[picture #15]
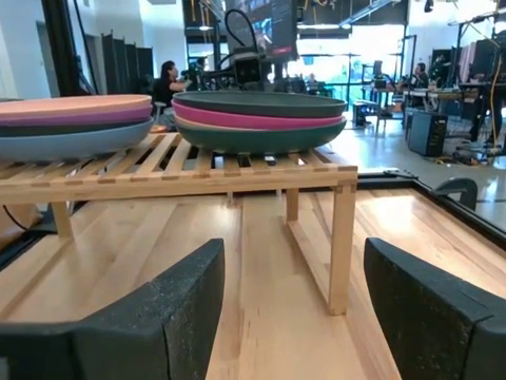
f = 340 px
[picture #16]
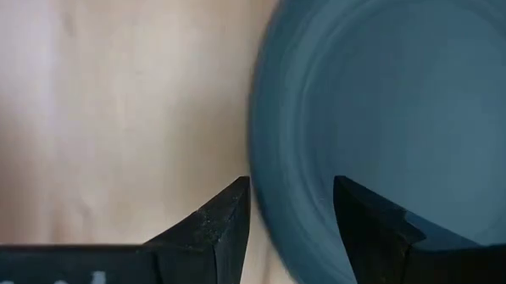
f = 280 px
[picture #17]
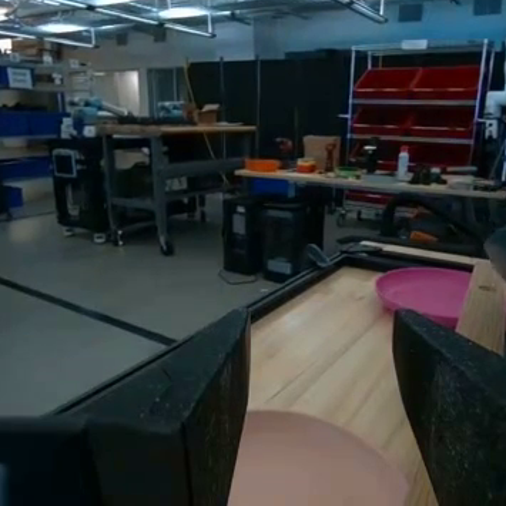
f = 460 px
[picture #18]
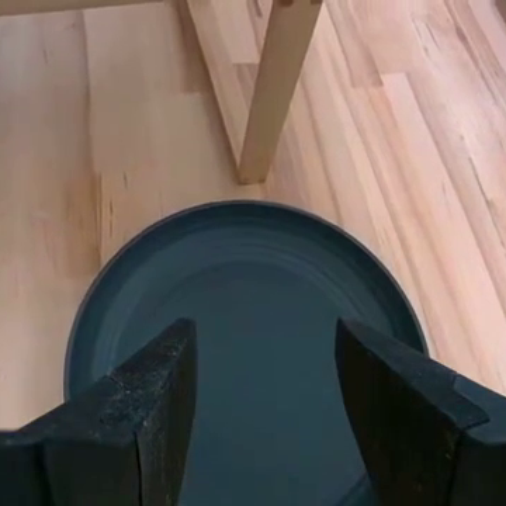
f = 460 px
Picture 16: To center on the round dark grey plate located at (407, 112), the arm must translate right.
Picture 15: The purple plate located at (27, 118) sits 29.7 cm from the gripper's fingertips.
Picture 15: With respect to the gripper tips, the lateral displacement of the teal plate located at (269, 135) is 0.7 cm left.
